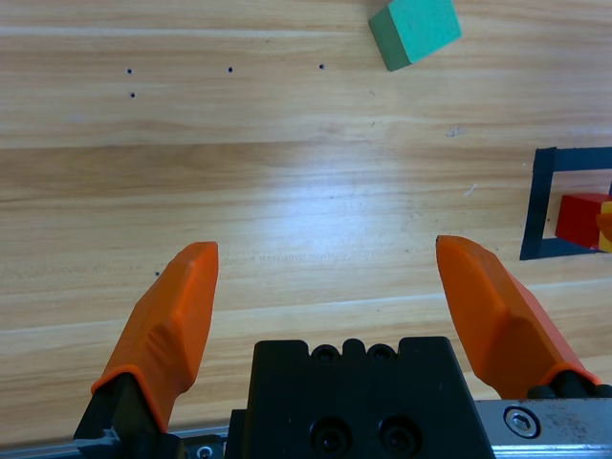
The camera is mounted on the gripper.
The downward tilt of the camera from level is 72°.
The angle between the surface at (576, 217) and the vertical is 5°.
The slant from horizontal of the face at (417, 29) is 1°.
